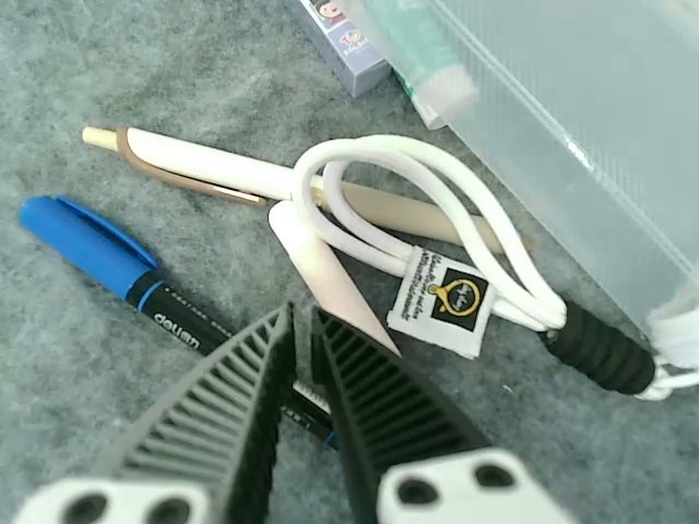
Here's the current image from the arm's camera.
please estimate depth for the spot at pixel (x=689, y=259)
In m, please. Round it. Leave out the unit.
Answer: 0.14
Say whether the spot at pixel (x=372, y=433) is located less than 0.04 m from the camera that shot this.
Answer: No.
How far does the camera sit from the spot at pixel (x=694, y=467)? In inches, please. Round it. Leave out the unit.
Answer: 6
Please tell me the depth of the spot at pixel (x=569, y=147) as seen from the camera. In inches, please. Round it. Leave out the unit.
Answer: 6
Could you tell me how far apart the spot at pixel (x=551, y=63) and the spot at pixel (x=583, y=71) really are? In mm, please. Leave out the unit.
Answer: 11
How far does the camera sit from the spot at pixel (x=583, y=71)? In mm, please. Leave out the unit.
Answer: 153
